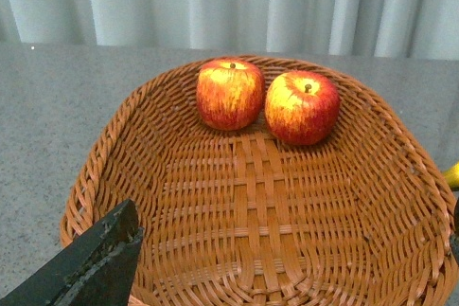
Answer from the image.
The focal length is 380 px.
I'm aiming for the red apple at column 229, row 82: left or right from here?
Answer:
left
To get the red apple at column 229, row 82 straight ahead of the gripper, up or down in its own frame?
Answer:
down
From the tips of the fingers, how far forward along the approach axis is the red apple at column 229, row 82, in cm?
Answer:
25.2cm
